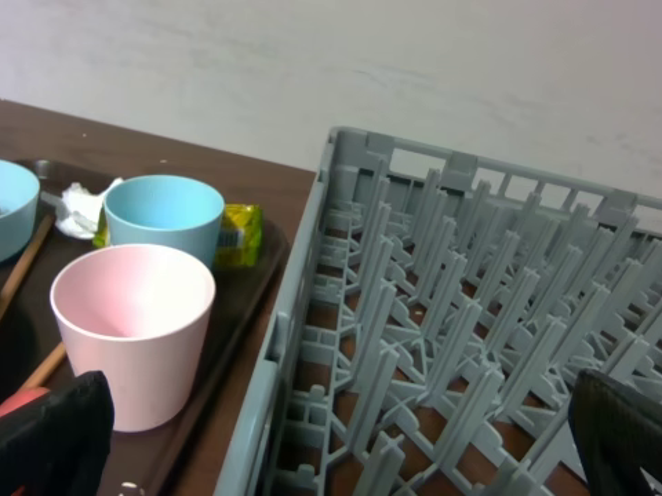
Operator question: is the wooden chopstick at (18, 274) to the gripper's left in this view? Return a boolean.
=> true
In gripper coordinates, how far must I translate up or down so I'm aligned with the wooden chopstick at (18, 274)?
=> The up/down offset of the wooden chopstick at (18, 274) from the tool axis, in the end effector's frame, is 8.2 cm down.
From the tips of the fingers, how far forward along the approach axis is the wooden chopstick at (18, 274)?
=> The gripper's remaining advance to be level with the wooden chopstick at (18, 274) is 21.2 cm.
